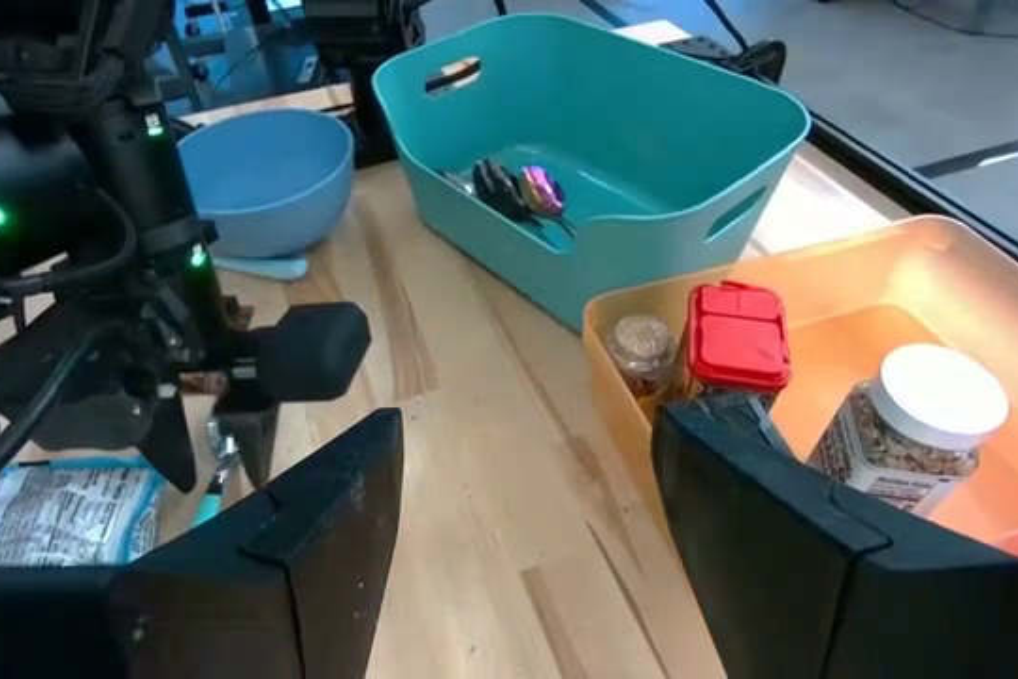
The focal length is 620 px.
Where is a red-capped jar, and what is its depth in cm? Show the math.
Pixel: (736, 364)
Opposite edges: (683, 337), (788, 349)
Size in the image = √((788 - 683)² + (349 - 337)²) = 106 px
True size ≈ 4.9 cm
Distance = focal length × true size / size in the image = 620 × 4.9 / 106 = 28.7 cm
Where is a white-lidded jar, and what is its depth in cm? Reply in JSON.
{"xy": [915, 417], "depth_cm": 23.7}
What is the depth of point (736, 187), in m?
0.323
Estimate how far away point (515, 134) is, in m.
0.561
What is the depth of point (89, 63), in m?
0.214
